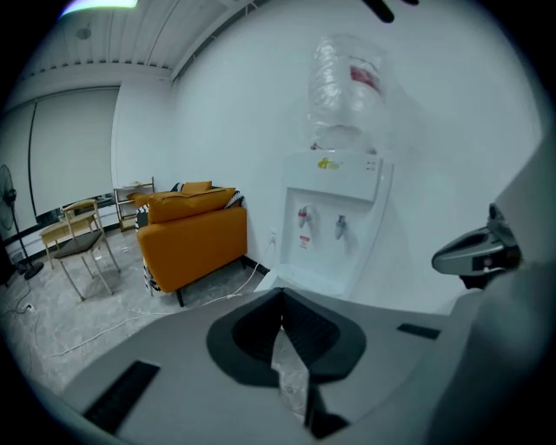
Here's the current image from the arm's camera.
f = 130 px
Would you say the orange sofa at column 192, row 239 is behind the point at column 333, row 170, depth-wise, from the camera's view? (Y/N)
Y
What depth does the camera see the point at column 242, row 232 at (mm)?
I'd say 952 millimeters.
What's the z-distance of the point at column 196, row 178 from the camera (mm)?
I'd estimate 1280 millimeters.
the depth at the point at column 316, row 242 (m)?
It's 0.405 meters away.
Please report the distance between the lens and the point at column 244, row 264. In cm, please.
Maybe 108.0 centimeters.
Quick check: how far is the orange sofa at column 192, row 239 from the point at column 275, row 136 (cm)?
About 73.4 centimeters.
